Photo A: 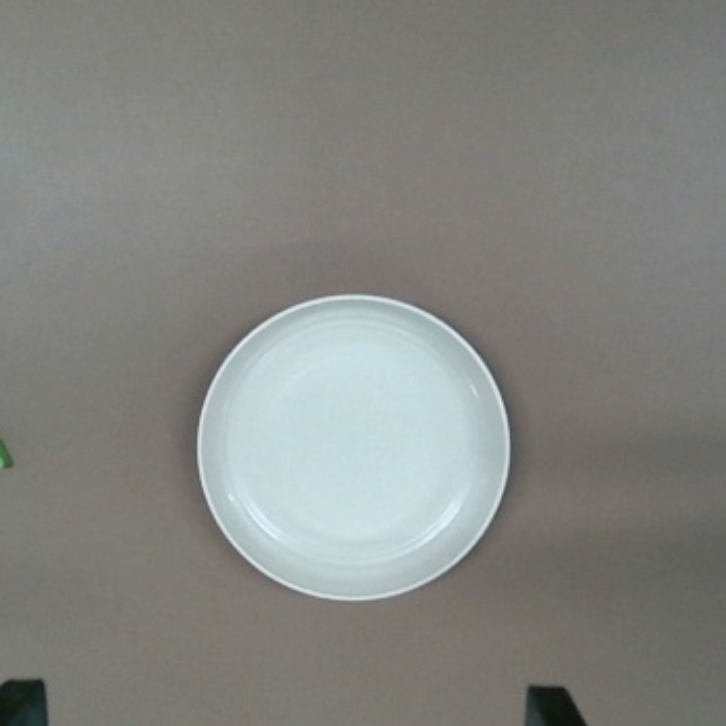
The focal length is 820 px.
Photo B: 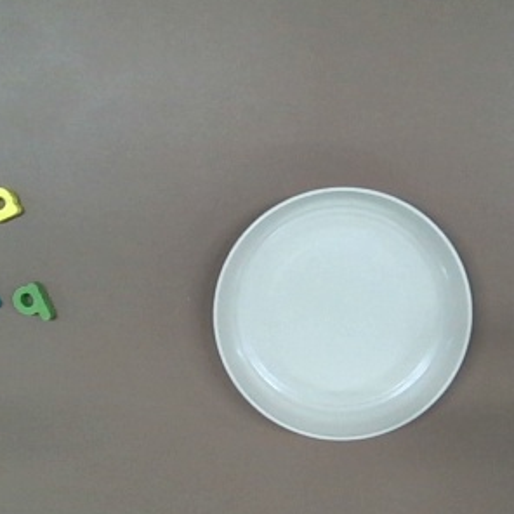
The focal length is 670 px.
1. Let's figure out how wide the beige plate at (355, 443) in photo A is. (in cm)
20 cm.
